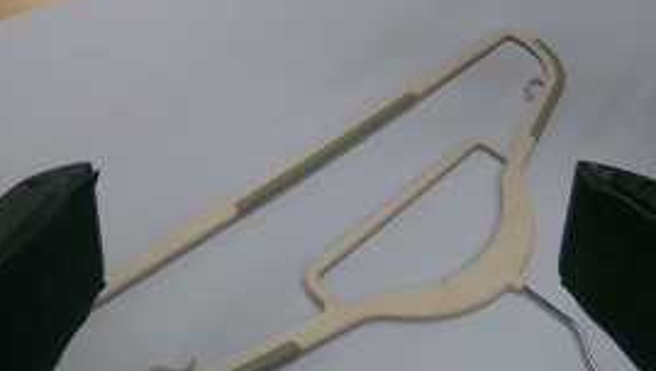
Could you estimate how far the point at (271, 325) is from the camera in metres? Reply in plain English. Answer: The point at (271, 325) sits about 0.237 m away.
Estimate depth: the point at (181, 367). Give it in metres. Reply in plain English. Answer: It's about 0.219 m away.
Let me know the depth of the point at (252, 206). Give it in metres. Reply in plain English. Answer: I'd say 0.281 m.
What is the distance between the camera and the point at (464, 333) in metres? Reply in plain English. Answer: Looks like 0.245 m.
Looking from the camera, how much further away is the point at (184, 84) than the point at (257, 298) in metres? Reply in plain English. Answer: That's about 0.100 m.
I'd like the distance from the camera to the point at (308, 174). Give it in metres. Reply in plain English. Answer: That's 0.302 m.
